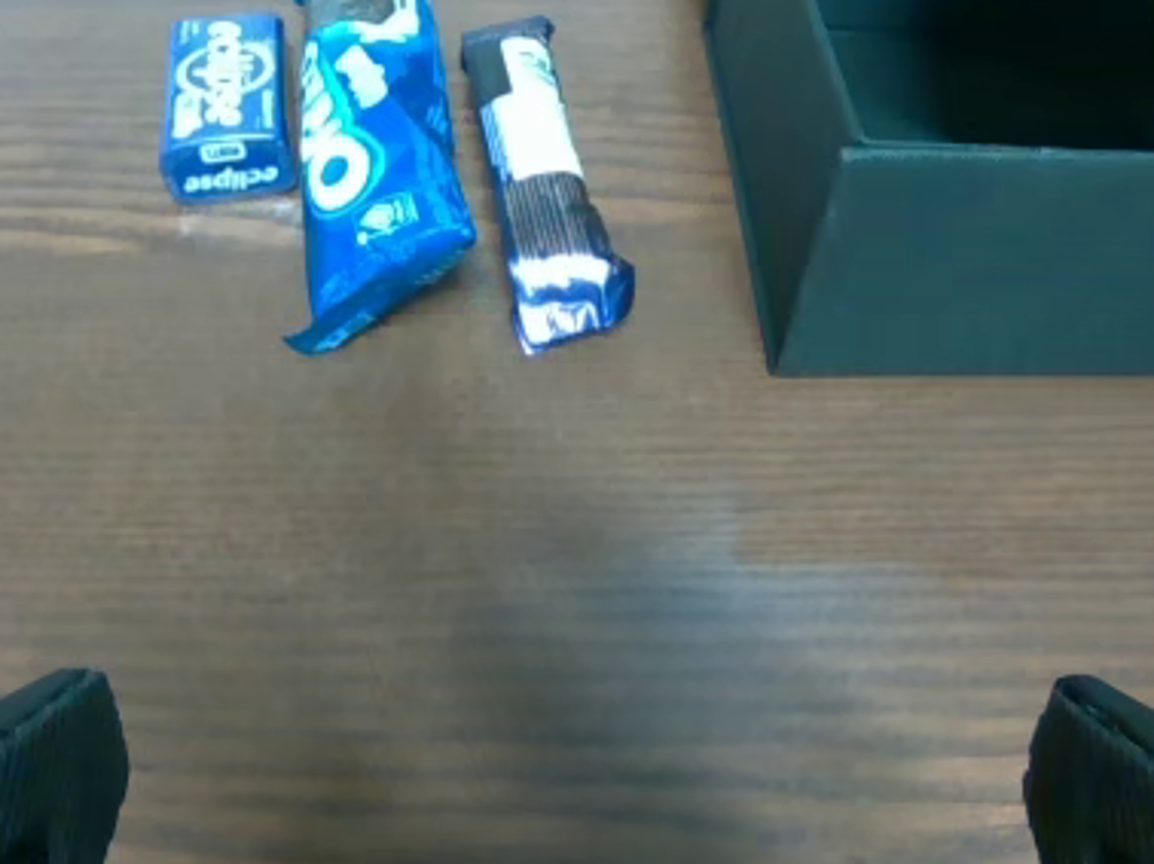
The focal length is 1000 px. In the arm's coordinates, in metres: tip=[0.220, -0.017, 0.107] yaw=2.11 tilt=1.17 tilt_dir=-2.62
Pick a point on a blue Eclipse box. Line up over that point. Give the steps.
Blue Eclipse box: at (227, 132)
Going straight down, the gripper lands: below the picture
Gap right in the picture: about -0.103 m
Gap up in the picture: about 0.219 m
Picture right, in the arm's axes = (cos(yaw), sin(yaw)) = (cos(2.11), sin(2.11)) = (-0.513, 0.858)
Picture up, in the arm's axes = (-sin(yaw), cos(yaw)) = (-0.858, -0.513)
Move = gap right * picture right + gap up * picture up = -0.103 * (-0.513, 0.858) + 0.219 * (-0.858, -0.513) = (-0.135, -0.201) m
New position = tip + move = (0.220, -0.017) + (-0.135, -0.201) = (0.085, -0.218) m
Length of the move = sqrt((-0.135)^2 + (-0.201)^2) = 0.242 m
Lined up before moving (within 0.02 m)? 0.242 >= 0.02, so no
